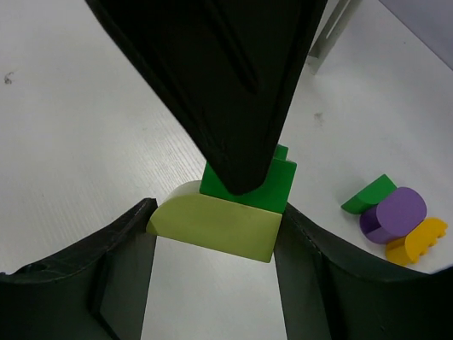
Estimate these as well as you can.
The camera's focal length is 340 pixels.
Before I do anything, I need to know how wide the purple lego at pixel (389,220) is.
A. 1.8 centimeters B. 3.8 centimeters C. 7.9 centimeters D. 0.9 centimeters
B
